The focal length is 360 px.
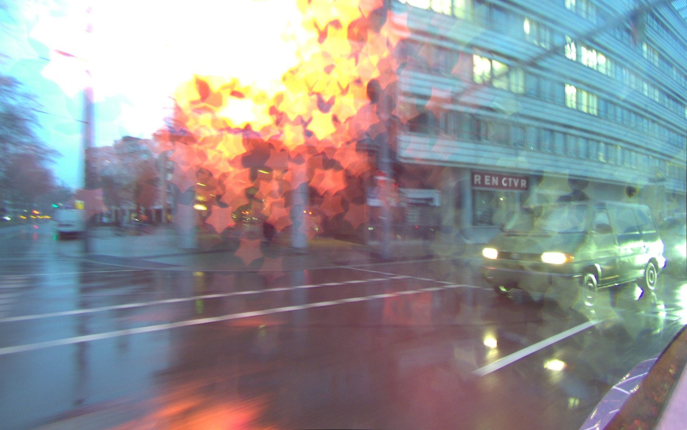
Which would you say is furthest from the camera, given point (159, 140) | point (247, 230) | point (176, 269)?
point (247, 230)

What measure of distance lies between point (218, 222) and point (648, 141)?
36.5 metres

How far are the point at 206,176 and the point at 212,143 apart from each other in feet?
18.5

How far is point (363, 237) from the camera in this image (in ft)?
66.0

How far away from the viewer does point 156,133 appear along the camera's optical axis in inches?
617

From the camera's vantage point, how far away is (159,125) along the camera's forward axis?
15.5m

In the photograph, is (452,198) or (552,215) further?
(452,198)

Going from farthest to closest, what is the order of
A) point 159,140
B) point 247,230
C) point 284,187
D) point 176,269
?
point 247,230 → point 284,187 → point 159,140 → point 176,269

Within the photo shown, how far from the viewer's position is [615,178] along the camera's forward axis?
89.5 ft

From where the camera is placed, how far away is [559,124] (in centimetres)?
2331

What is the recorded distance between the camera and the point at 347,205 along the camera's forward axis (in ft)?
72.0

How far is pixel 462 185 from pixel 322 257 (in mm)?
10384

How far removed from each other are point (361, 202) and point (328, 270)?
30.4 feet

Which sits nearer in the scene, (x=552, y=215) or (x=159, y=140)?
(x=552, y=215)

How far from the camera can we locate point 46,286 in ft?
26.3

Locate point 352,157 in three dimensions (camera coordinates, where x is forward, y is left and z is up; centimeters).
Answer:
(1866, -71, 268)

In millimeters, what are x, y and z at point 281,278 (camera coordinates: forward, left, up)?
(20158, 3258, -3685)

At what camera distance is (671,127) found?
34.5 meters

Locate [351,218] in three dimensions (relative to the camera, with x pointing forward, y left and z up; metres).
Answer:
(21.26, -0.78, -0.45)

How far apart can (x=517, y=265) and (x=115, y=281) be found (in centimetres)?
931

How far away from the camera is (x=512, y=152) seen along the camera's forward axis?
69.4ft

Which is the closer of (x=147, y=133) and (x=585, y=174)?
(x=147, y=133)

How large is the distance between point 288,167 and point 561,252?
45.0 feet
